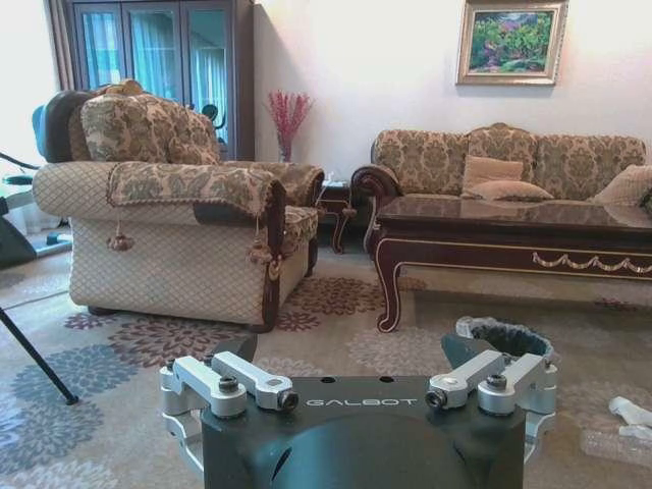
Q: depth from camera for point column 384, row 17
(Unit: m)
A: ~3.40m
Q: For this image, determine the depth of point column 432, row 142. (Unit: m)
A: ~3.28m
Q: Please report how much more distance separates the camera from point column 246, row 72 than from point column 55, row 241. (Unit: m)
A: ~0.50m
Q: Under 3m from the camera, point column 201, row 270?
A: yes
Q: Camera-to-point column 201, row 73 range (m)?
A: ~3.40m
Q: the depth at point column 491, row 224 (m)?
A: ~1.53m
